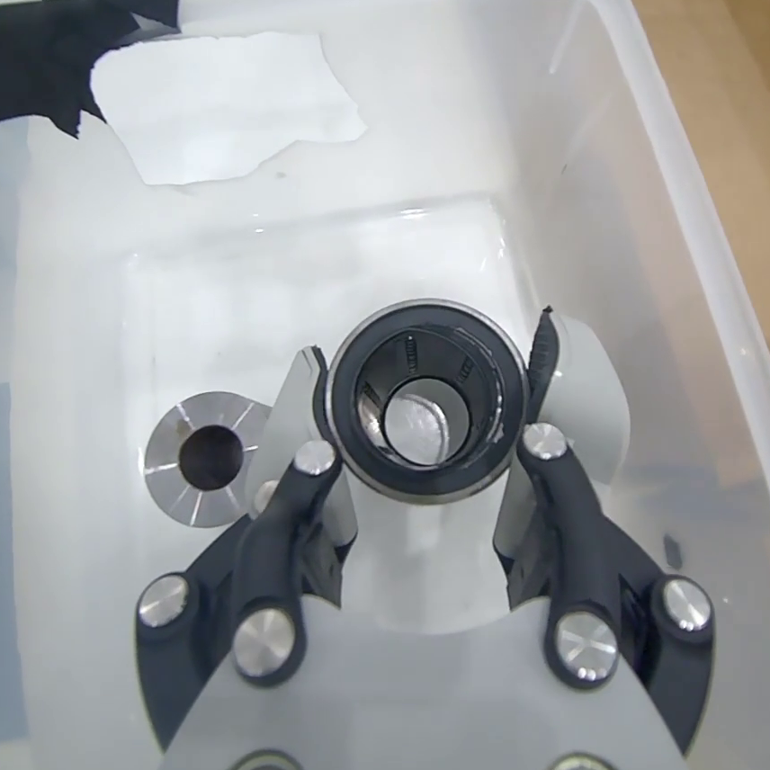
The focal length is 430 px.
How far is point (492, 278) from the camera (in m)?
0.195
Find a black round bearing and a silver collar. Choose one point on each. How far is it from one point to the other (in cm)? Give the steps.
Black round bearing: at (343, 396), depth ≈ 10.3 cm
Silver collar: at (200, 457), depth ≈ 12.3 cm
Offset across the image ≈ 5.0 cm
Depth offset = 12.3 − 10.3 = 2.0 cm
Distance = √(offset across the image² + depth offset²) = √(5.0² + 2.0²) = 5.4 cm
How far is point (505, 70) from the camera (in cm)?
13.7
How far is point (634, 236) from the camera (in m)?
0.114
